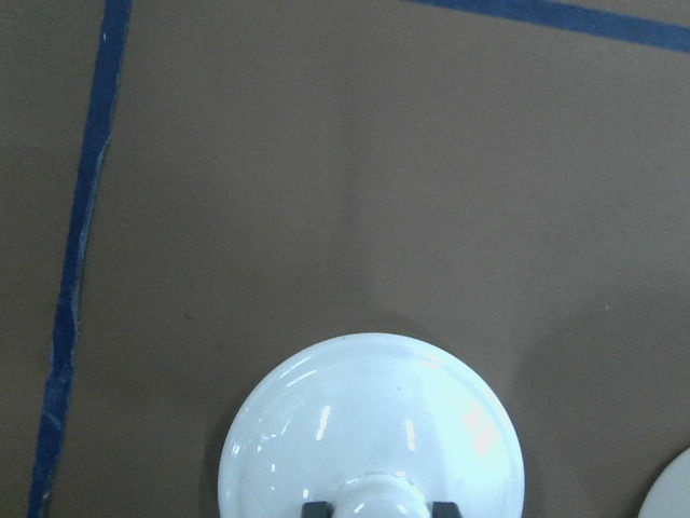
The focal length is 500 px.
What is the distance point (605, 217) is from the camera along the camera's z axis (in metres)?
0.190

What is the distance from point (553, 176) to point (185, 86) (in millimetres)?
140

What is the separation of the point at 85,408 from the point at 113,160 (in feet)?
0.298

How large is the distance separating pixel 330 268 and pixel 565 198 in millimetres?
93

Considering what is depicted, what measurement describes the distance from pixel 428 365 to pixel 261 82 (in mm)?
119

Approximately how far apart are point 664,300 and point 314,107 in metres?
0.152

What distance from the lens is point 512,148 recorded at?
0.616ft

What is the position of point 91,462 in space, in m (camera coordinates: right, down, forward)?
(-0.092, 0.073, 0.182)

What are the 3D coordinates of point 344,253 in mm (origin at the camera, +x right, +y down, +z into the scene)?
(0, -3, 186)

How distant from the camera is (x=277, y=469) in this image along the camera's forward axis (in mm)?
172

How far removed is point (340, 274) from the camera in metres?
0.185

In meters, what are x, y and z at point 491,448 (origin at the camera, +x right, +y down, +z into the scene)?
(0.051, 0.065, 0.173)

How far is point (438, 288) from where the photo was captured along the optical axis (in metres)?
0.187

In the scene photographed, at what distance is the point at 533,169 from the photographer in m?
0.188

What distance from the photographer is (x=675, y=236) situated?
7.52 inches

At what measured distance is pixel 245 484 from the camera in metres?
0.173

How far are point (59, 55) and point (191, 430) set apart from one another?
5.69 inches

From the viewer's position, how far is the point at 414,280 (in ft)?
0.613
